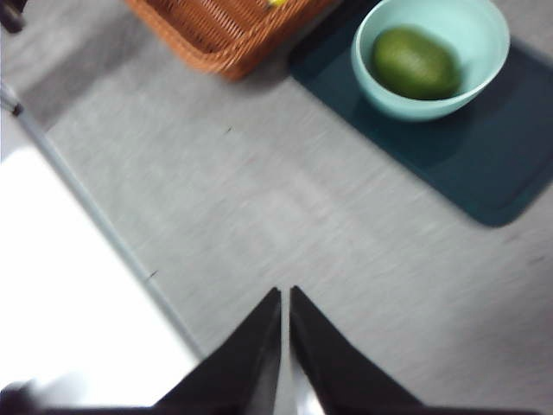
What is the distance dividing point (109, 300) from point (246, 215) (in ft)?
0.49

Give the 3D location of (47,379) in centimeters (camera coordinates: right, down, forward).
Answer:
(-20.9, 15.4, 34.6)

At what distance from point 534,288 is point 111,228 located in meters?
0.38

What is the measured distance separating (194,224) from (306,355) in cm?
30.1

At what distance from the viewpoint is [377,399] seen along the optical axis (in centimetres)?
6.7

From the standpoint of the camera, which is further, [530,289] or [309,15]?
[309,15]

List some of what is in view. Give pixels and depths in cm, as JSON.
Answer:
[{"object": "avocado", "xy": [416, 62], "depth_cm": 33.1}]

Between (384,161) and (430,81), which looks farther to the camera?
(384,161)

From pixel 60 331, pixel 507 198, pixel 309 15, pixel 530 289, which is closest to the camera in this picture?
pixel 530 289

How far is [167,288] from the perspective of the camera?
0.36 metres

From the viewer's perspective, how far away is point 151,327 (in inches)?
13.64

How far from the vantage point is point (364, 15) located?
1.360 feet

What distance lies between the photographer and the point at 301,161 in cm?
37.6

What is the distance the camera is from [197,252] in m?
0.36

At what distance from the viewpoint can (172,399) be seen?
0.07m

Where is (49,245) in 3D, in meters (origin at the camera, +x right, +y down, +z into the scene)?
(-0.234, 0.040, 0.392)

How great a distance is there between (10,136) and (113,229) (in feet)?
0.62

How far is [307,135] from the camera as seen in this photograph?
1.259 feet
